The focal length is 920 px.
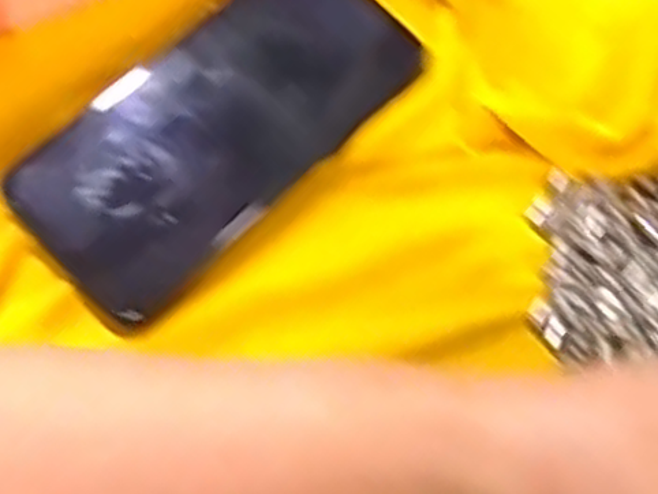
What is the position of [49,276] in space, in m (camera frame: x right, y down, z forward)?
(-0.102, 0.011, 0.335)

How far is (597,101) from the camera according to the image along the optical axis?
0.362 metres

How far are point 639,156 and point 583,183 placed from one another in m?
0.023

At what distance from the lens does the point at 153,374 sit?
0.849 feet

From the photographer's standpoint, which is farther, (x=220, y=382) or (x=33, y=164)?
(x=33, y=164)

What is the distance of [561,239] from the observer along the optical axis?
35.5 cm

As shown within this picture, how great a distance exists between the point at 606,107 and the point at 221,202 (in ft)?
0.504

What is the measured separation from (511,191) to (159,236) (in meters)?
0.137

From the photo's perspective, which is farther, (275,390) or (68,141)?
(68,141)

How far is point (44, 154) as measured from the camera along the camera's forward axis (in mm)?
338

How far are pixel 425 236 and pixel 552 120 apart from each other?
0.228ft

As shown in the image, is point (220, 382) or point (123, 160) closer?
point (220, 382)

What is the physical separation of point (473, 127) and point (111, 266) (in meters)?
0.150

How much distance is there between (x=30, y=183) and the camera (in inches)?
13.25

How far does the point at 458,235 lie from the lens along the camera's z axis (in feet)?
1.166

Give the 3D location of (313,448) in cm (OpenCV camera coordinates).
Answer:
(-0.4, 5.2, 23.8)

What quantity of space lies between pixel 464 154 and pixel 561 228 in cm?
4.7

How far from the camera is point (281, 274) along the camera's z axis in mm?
341

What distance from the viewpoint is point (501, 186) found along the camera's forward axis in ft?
1.187

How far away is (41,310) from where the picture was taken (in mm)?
329

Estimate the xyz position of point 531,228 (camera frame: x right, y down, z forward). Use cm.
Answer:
(7.8, -0.7, 35.7)
